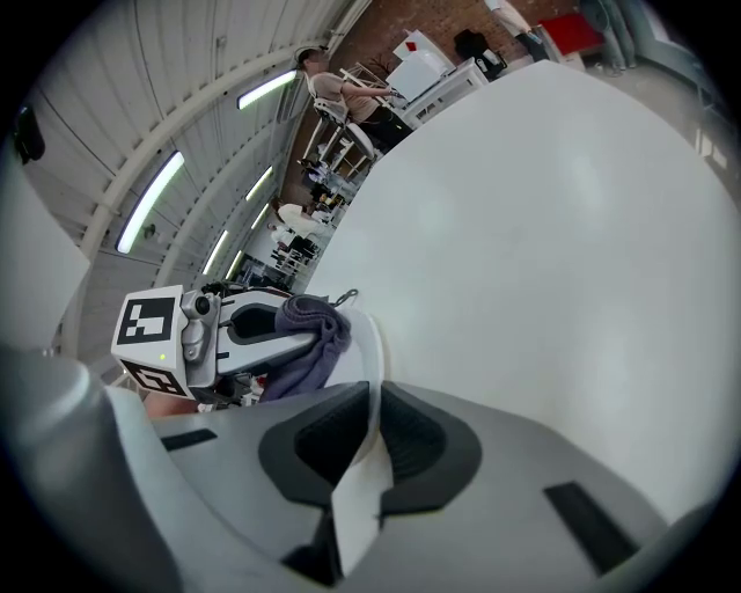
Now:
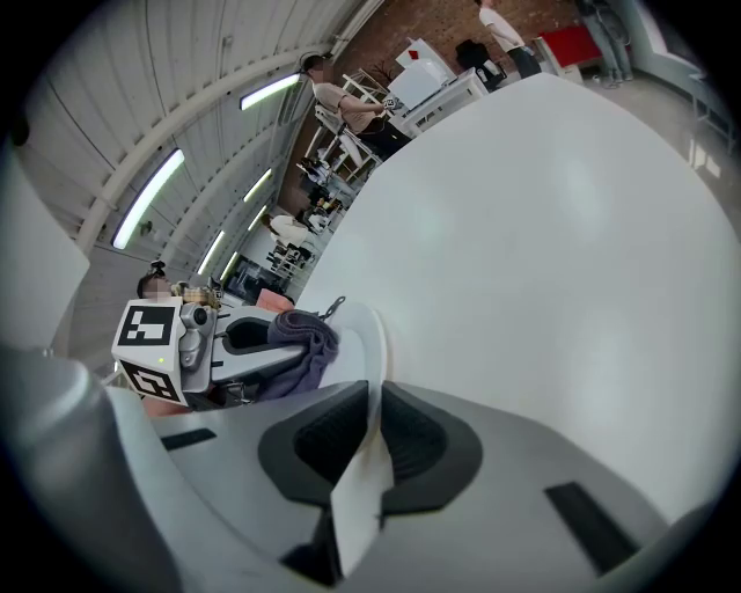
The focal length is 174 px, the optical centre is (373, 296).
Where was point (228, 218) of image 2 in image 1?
[231, 217]
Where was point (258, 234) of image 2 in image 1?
[262, 232]
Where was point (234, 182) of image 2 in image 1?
[235, 181]
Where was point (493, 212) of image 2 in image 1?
[498, 203]
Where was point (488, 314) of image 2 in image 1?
[494, 309]
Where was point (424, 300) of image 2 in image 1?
[428, 295]
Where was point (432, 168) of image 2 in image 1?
[434, 159]
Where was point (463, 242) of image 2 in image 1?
[467, 234]
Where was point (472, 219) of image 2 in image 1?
[477, 210]
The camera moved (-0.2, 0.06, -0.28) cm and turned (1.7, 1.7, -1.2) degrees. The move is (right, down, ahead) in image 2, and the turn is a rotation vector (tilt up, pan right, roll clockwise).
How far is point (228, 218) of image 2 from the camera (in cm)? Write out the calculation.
Match in image 1: (231, 217)
Lens distortion: too large to triangulate
Depth by eye ≈ 382.0 cm
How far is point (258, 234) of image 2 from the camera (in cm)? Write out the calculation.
Match in image 1: (262, 232)
Lens distortion: too large to triangulate
Depth by eye ≈ 502.4 cm
